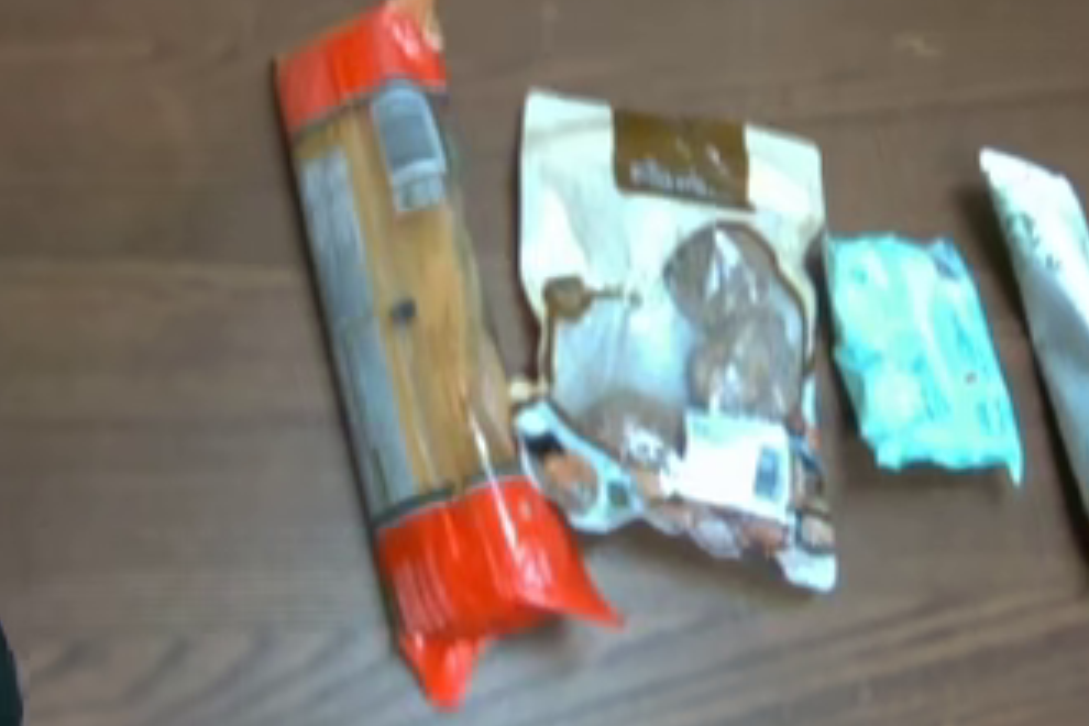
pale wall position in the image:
not in frame
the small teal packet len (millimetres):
118
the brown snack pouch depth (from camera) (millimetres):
477
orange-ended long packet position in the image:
[410, 371]
